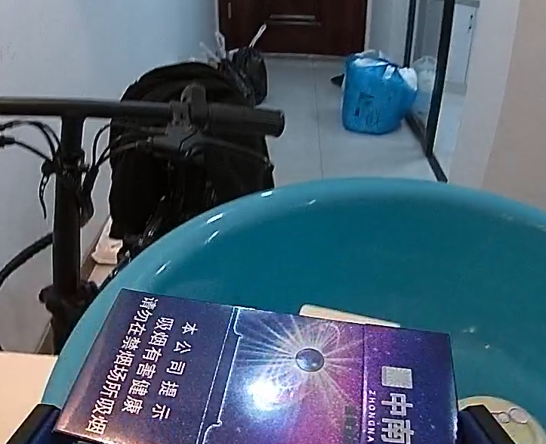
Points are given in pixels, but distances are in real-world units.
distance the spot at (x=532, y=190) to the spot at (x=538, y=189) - 1 inch
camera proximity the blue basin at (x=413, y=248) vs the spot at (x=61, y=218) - The blue basin at (x=413, y=248)
